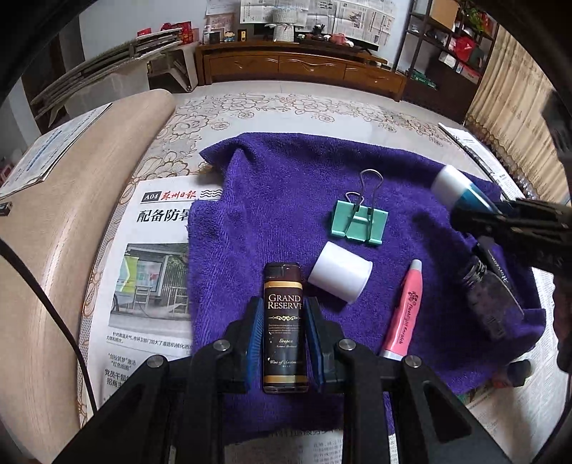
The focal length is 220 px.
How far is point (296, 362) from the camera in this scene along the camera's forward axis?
10.2cm

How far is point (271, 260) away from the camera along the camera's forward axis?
0.15m

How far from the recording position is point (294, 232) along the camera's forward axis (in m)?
0.16

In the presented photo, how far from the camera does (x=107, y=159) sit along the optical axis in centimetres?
16.0

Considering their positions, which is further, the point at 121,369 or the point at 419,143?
the point at 419,143

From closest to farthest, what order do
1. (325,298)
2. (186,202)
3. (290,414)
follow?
(290,414) < (325,298) < (186,202)

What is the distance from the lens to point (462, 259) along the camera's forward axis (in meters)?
0.16

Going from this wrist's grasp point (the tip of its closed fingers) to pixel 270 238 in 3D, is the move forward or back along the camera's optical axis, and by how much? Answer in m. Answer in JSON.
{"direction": "forward", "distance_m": 0.025}

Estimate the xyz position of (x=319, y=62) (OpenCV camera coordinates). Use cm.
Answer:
(29.2, -150.9, 129.2)

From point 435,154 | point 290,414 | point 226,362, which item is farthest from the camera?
point 435,154

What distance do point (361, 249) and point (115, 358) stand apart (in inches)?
7.82

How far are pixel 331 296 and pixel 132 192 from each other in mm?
211

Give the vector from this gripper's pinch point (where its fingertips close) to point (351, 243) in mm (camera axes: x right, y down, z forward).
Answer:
(52, -39, 29)

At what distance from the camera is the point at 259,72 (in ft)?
4.46

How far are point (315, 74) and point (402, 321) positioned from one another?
1.97 m

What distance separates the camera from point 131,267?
0.14m

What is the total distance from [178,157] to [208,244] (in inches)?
6.25

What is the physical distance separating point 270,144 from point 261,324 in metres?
0.14

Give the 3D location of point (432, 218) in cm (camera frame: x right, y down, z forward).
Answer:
(14.9, -3.0, 18.2)

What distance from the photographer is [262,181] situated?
0.17 m

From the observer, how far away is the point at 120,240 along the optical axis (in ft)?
0.50

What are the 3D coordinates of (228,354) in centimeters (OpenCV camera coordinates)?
(-2.1, 4.0, 7.4)

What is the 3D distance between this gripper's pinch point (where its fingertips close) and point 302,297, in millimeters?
14

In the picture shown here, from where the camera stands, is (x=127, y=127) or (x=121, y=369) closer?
(x=121, y=369)

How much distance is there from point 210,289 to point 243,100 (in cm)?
32.6

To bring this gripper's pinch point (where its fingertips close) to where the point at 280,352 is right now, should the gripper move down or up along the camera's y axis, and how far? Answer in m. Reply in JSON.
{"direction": "down", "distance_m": 0.019}

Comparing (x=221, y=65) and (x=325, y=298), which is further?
(x=221, y=65)
